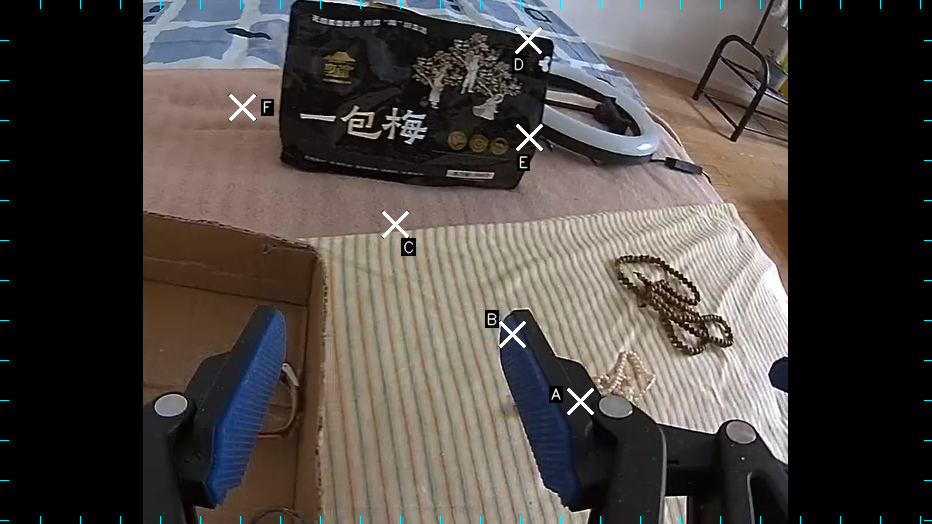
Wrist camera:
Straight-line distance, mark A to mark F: 0.459 meters.
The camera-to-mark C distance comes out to 0.376 meters.
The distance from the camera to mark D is 0.359 meters.
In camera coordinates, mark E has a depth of 0.409 meters.
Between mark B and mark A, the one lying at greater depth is mark B.
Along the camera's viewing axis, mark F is 0.417 meters out.
